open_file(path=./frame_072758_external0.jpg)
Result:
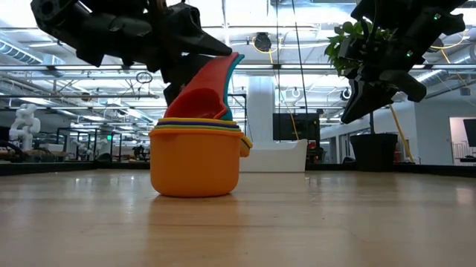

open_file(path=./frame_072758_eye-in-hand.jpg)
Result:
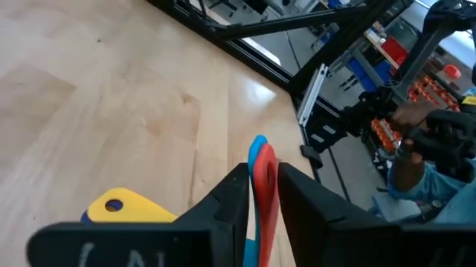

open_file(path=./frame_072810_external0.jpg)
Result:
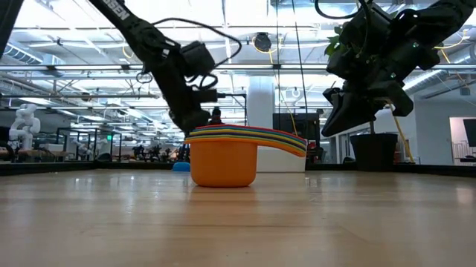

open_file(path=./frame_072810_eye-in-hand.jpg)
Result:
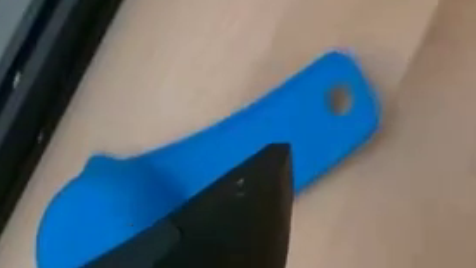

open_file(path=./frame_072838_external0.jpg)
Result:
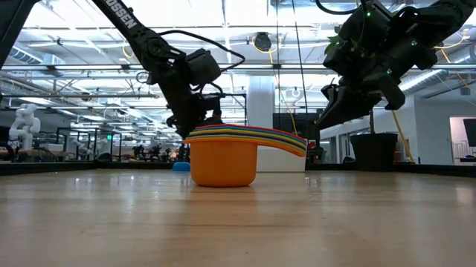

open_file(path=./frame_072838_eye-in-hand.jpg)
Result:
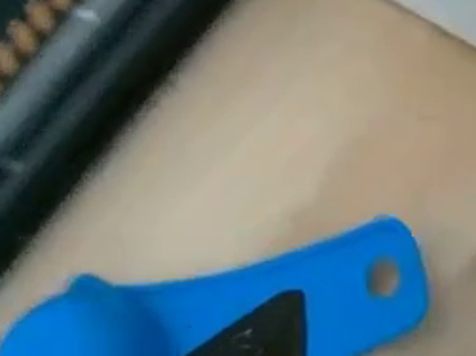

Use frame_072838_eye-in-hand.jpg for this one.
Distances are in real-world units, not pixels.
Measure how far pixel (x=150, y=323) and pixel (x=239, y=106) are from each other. 69 mm.
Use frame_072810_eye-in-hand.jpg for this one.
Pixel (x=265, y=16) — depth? 197 mm.
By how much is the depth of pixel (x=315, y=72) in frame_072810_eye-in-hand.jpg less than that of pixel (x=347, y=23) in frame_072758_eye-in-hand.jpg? 339 mm.
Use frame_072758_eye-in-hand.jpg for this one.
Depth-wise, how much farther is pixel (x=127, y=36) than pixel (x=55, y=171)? 160 mm.
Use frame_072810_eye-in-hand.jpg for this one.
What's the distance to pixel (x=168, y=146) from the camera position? 205 mm.
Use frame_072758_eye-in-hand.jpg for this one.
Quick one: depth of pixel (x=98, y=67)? 282 mm.
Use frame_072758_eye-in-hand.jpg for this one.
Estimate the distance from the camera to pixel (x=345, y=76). 5045 mm.
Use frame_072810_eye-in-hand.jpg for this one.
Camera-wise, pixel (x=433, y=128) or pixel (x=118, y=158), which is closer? Pixel (x=433, y=128).
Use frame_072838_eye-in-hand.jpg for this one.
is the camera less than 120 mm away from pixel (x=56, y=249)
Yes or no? No.
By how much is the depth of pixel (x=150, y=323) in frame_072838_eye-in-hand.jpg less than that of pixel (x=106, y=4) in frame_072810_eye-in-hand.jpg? 55 mm.
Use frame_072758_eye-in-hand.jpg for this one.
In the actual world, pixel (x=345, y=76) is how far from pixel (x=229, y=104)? 5292 mm.
